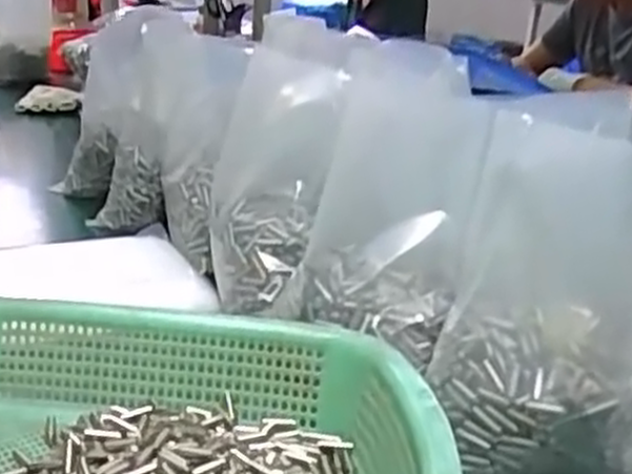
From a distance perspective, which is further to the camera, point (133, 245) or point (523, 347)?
point (133, 245)

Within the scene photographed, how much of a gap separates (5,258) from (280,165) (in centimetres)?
26.0

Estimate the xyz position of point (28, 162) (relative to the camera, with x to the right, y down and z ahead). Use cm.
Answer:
(-51.4, -13.4, 144.7)

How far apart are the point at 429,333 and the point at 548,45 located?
3.977ft

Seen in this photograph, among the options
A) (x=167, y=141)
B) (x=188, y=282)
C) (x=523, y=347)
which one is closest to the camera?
(x=523, y=347)

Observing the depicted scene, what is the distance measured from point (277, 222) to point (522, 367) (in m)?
0.27

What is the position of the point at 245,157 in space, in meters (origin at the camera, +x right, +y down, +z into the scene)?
(-0.064, -0.070, 0.746)

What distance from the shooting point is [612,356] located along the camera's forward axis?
527 millimetres

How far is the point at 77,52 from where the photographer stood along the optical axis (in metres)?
1.60

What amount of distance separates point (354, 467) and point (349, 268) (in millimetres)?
156

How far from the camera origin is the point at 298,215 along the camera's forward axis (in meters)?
0.73

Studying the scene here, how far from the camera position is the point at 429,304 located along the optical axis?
616mm

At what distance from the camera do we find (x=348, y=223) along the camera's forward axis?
0.65m

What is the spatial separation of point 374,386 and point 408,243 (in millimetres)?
109

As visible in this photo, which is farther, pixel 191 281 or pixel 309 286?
pixel 191 281

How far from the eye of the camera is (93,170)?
0.98m

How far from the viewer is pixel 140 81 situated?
3.016ft

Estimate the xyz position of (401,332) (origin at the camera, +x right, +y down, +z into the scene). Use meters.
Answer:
(0.053, 0.064, 0.581)

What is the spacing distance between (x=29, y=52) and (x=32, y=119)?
0.31m

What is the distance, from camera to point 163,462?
44.8cm

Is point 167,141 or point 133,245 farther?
point 167,141

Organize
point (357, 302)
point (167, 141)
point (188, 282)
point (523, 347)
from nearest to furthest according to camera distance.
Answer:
point (523, 347), point (357, 302), point (188, 282), point (167, 141)

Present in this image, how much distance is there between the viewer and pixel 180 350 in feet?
1.78
